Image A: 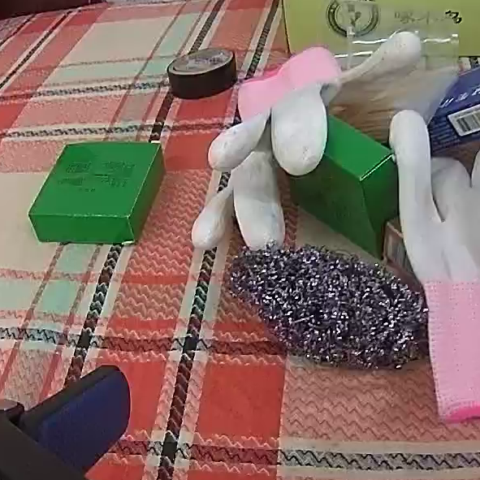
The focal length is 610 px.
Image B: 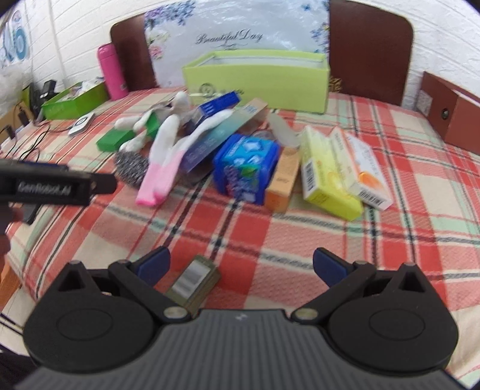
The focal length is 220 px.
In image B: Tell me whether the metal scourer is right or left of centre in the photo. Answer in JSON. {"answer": "left"}
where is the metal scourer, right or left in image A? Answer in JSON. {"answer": "right"}
